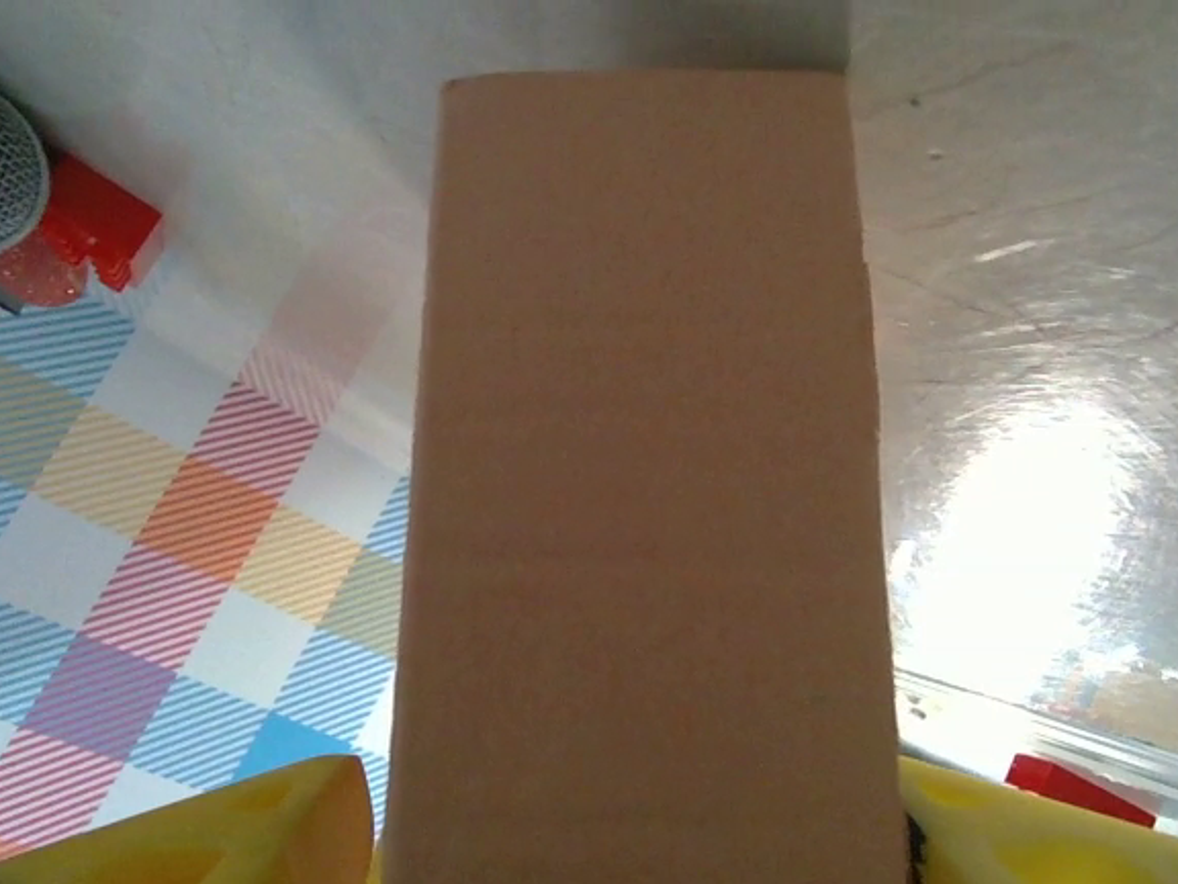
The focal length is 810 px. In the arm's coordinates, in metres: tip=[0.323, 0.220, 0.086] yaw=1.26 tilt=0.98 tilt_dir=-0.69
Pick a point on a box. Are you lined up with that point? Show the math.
Box: pixel (643, 766)
Going straight down, the gripper lands at: (872, 268)
Error right in the picture ≈ 0.000 m
Error up in the picture ≈ 0.029 m (measured in the arm's xy plane; from this camera angle, the point appears below the landing spot)
Picture right, in the arm's axes = (cos(yaw), sin(yaw)) = (cos(1.26), sin(1.26)) = (0.306, 0.952)
Picture up, in the arm's axes = (-sin(yaw), cos(yaw)) = (-0.952, 0.306)
Move = error right * picture right + error up * picture up = 0.000 * (0.306, 0.952) + 0.029 * (-0.952, 0.306) = (-0.028, 0.009) m
New position = tip + move = (0.323, 0.220) + (-0.028, 0.009) = (0.295, 0.229) m
Length of the move = sqrt((-0.028)^2 + 0.009^2) = 0.029 m
Lined up (within 0.02 m)? 0.029 >= 0.02, so no
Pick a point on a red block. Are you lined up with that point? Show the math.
Red block: pixel (1037, 776)
Going straight down, the gripper lands at: (872, 268)
Error right in the picture ≈ 0.223 m
Error up in the picture ≈ -0.355 m
Picture right, in the arm's axes = (cos(yaw), sin(yaw)) = (cos(1.26), sin(1.26)) = (0.306, 0.952)
Picture up, in the arm's axes = (-sin(yaw), cos(yaw)) = (-0.952, 0.306)
Move = error right * picture right + error up * picture up = 0.223 * (0.306, 0.952) + (-0.355) * (-0.952, 0.306) = (0.406, 0.104) m
New position = tip + move = (0.323, 0.220) + (0.406, 0.104) = (0.729, 0.324) m
Length of the move = sqrt(0.406^2 + 0.104^2) = 0.419 m
Lined up (within 0.02 m)? 0.419 >= 0.02, so no
